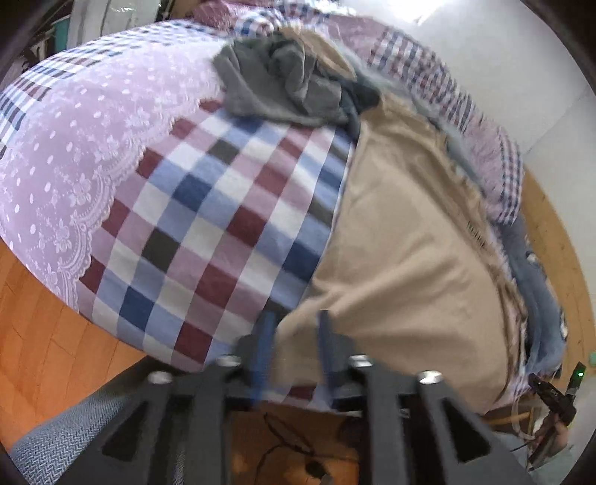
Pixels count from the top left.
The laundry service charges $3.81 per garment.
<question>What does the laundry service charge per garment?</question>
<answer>$3.81 per garment.</answer>
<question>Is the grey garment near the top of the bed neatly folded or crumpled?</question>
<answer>The grey garment is crumpled.</answer>
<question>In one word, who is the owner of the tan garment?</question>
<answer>Unknown; the photo cannot show this.</answer>
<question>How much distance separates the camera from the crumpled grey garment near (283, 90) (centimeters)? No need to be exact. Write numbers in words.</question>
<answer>Twenty-three centimetres.</answer>
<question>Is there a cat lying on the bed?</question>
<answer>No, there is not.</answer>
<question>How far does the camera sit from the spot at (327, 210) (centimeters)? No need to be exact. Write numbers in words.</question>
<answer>Twenty centimetres.</answer>
